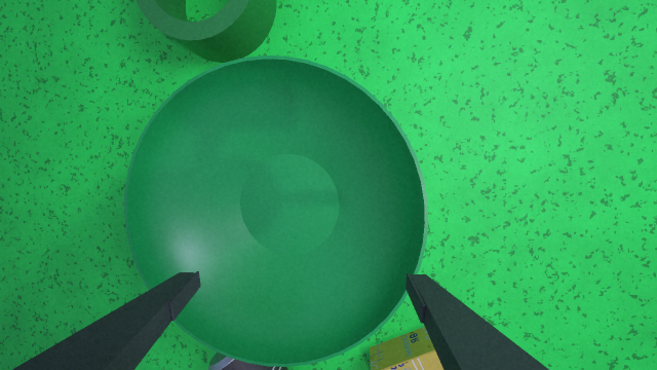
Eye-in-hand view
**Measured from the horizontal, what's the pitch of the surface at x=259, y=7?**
90°

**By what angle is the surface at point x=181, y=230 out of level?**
43°

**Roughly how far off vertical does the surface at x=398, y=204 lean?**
43°

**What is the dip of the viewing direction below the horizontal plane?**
82°

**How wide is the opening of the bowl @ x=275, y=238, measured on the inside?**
8.8 in

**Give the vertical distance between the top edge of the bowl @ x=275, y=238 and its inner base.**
2.5 in

